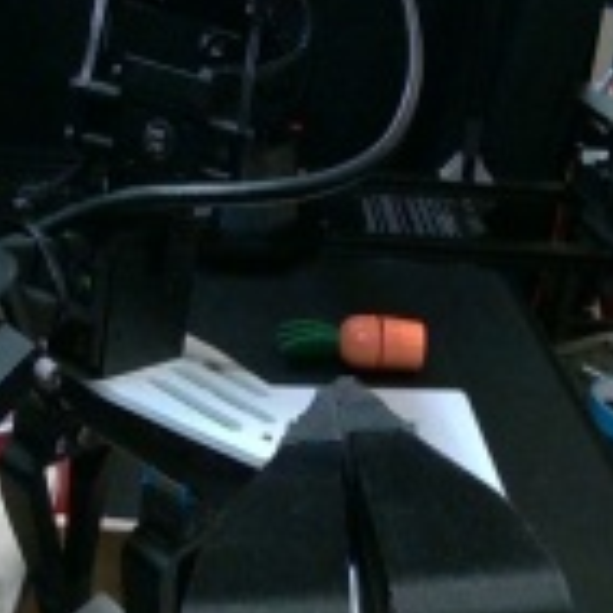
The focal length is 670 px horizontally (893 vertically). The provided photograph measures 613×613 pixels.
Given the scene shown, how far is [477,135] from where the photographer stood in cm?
91.6

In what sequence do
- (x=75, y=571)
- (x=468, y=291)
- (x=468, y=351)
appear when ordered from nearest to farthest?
(x=75, y=571) < (x=468, y=351) < (x=468, y=291)

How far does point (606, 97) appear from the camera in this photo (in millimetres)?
1150

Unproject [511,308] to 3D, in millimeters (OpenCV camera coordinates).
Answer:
(221, 2, 717)

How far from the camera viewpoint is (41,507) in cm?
25.3

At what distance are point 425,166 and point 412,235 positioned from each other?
0.20m

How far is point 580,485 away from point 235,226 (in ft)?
1.29

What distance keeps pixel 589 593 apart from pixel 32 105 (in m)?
0.80

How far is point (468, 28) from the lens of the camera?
89.6cm

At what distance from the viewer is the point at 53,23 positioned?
862 mm

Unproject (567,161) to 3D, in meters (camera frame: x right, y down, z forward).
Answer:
(0.384, -0.160, 0.978)

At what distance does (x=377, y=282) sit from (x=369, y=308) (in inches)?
1.73

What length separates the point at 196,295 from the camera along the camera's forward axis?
0.68 meters

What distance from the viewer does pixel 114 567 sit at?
1.087 ft

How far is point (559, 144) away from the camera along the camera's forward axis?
3.138ft

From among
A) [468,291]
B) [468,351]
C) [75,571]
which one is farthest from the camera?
[468,291]

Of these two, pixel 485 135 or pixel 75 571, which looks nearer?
pixel 75 571

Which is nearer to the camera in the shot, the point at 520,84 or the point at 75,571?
the point at 75,571

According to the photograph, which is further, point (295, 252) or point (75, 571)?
point (295, 252)

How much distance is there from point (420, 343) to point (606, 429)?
406 millimetres

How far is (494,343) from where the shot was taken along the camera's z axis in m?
0.67

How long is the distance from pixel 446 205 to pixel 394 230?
11.1cm

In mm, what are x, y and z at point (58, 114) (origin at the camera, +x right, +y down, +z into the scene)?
(-337, -195, 903)
